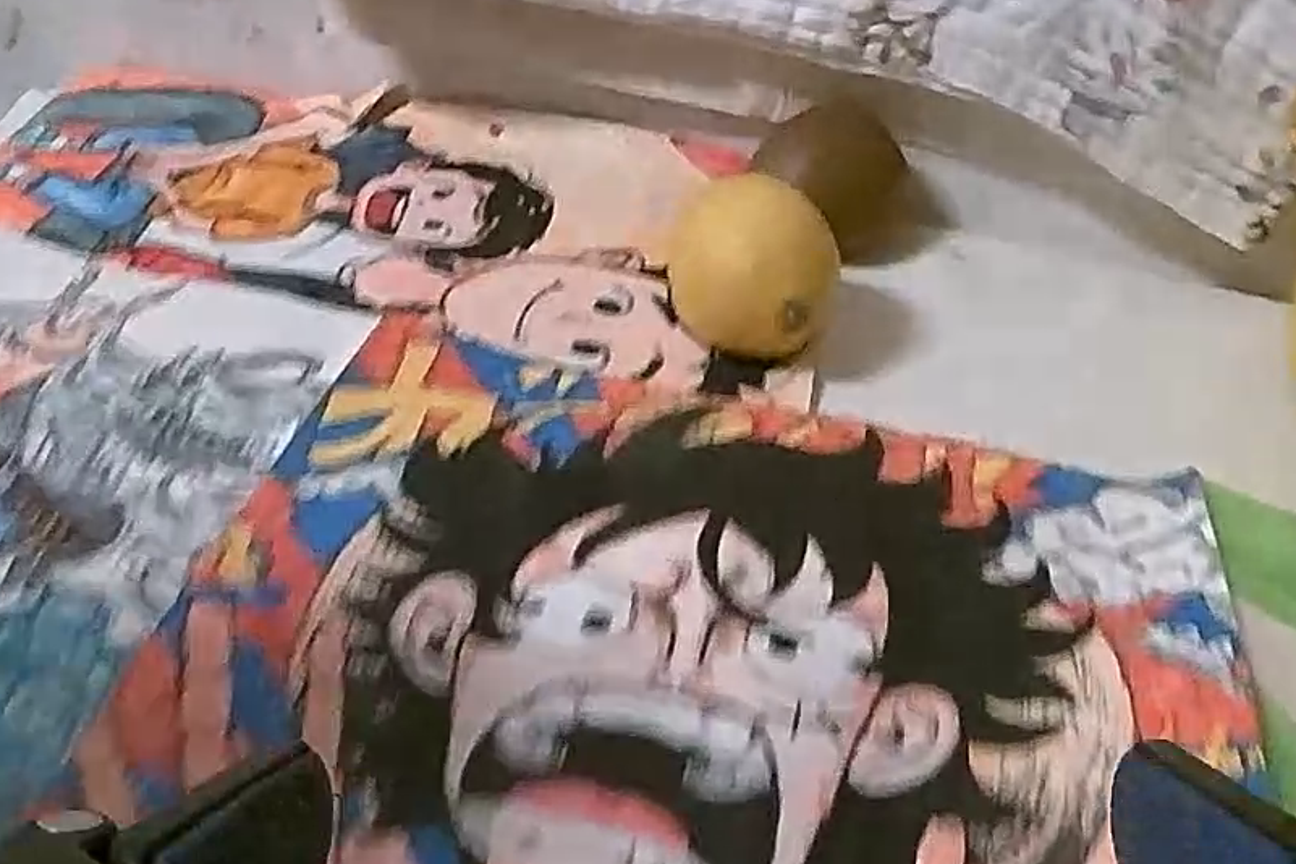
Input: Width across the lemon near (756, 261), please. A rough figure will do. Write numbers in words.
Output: five centimetres
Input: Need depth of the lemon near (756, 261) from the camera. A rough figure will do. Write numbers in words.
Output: thirty-six centimetres
